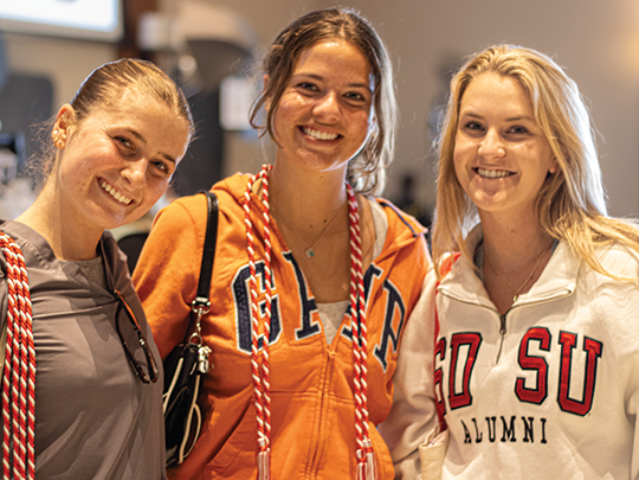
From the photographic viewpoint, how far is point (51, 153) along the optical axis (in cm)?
144

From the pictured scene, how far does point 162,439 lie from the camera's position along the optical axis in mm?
1513

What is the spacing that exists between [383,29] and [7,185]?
14.4 feet

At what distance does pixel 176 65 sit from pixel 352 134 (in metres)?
4.70

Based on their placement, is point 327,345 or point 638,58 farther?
point 638,58

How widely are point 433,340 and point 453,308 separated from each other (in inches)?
4.4

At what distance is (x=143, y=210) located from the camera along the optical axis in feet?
4.66

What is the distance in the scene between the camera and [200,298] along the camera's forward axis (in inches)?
66.3

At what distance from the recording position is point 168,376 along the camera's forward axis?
1664mm

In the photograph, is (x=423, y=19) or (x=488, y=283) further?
(x=423, y=19)

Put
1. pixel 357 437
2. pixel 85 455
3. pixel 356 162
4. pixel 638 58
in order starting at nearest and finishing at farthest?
1. pixel 85 455
2. pixel 357 437
3. pixel 356 162
4. pixel 638 58

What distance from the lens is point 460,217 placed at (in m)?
1.99

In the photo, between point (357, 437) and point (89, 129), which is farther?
point (357, 437)

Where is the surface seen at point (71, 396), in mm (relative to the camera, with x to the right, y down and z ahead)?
(-451, 284, 1240)

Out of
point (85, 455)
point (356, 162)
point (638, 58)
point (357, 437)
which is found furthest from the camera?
point (638, 58)

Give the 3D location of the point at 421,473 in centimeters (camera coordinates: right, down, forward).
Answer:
(27, 62, 181)

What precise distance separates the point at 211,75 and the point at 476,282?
4804 millimetres

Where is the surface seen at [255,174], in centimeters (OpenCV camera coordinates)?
(-19, -19, 199)

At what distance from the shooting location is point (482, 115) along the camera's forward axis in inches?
70.2

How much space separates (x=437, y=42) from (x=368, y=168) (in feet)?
18.5

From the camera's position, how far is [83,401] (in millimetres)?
1256

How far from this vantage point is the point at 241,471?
1.68 metres

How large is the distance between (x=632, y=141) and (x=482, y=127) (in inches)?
206
